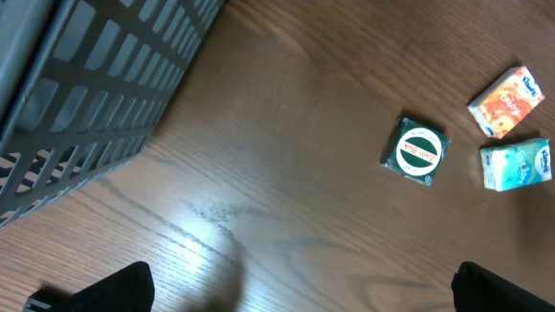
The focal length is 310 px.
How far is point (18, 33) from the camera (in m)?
0.104
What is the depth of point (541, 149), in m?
0.367
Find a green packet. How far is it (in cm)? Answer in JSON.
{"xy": [516, 164], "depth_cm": 36.7}
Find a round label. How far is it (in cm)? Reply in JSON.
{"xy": [418, 146], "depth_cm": 36.2}
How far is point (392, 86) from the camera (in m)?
0.376
